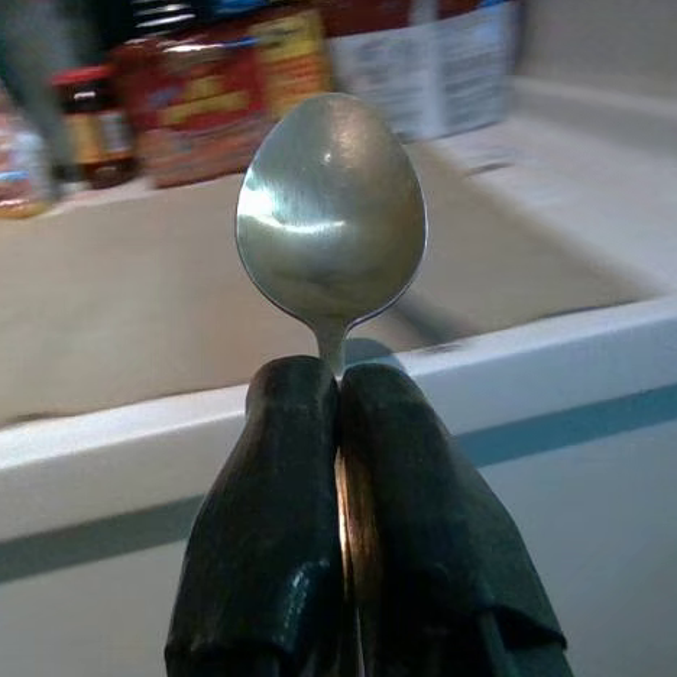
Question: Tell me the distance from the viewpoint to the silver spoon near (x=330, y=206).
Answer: approximately 13.2 centimetres

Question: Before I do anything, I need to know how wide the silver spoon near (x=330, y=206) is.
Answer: approximately 4.6 centimetres

